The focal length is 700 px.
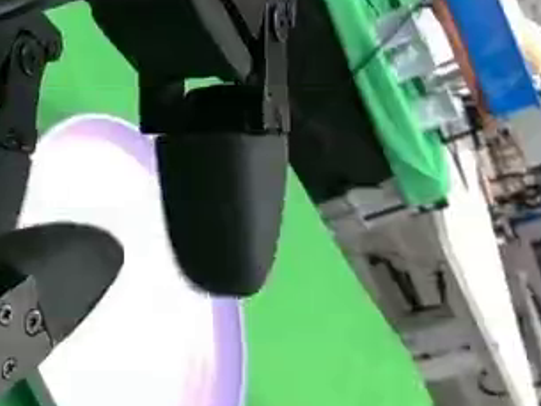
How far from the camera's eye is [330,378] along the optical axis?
0.629 m

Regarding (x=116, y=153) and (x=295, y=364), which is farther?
(x=295, y=364)

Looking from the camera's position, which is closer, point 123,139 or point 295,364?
point 123,139

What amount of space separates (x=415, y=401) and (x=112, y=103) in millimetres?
574

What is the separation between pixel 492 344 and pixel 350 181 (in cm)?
41.1

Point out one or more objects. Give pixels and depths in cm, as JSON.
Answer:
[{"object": "plate", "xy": [144, 374], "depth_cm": 37.3}]

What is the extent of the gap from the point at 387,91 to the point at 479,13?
20.8 cm

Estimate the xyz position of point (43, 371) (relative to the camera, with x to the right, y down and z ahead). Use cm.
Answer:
(-9.0, 6.7, 27.6)

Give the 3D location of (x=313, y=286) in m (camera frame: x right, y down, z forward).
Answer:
(0.038, 0.077, 0.669)

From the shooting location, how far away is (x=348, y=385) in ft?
2.174

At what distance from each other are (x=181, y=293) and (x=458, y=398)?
3550 millimetres

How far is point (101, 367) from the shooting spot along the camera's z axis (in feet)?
1.124

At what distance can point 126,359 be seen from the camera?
0.364 meters

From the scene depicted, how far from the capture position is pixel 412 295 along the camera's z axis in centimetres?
373.9

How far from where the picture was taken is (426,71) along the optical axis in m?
1.037

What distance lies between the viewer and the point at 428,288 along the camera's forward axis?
371.4 cm

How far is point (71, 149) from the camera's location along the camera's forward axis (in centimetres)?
36.5
